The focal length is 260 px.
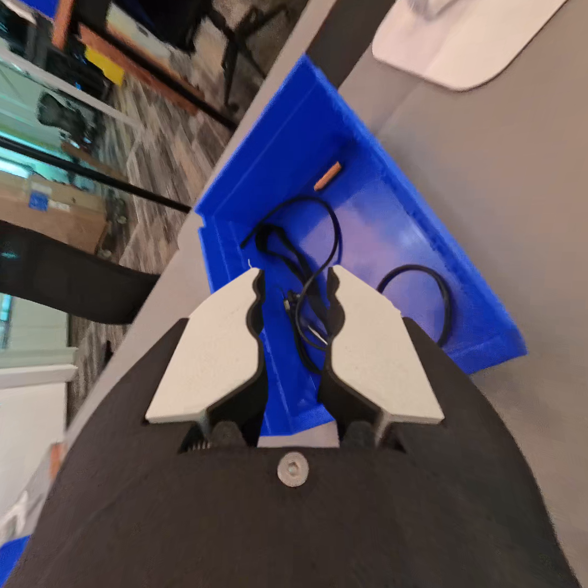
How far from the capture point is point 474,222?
215 mm

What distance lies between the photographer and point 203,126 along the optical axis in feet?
7.038

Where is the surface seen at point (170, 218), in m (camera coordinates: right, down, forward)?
(-1.137, -0.699, 2.366)

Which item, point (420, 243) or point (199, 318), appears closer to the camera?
point (199, 318)

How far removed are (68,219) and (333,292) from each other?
3.808 metres

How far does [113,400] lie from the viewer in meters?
0.066

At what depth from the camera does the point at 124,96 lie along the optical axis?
417.6 cm

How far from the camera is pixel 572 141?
18.0cm

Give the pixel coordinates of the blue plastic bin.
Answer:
(420, 216)

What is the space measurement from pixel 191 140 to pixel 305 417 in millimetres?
2679

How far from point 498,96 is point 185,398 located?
316 mm

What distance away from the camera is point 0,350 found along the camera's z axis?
3608mm

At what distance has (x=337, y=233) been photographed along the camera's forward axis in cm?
30.1

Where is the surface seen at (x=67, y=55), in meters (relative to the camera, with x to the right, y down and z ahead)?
(-3.757, -3.980, 4.242)

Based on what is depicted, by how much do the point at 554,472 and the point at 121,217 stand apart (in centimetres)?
390.4

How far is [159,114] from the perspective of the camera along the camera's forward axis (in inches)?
115.87

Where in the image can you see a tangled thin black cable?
(307,282)

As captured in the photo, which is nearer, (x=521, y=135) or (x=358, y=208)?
(x=521, y=135)

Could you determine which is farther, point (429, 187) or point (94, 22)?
point (94, 22)
